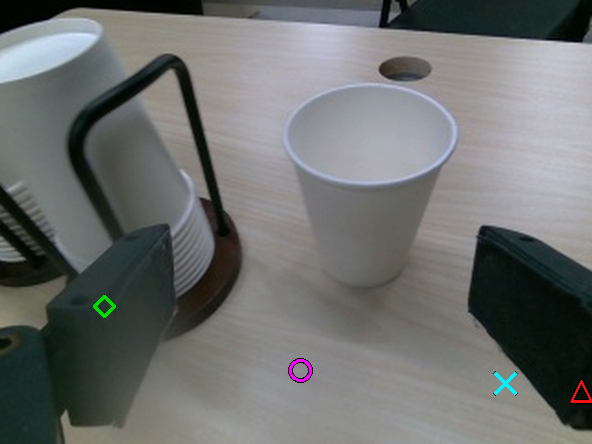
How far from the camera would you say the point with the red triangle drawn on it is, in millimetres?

69

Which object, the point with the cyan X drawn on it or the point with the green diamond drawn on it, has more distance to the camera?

point with the cyan X drawn on it

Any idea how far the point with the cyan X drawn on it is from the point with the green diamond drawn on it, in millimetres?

186

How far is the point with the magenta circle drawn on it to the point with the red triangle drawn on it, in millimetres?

146

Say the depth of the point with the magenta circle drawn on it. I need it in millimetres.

199

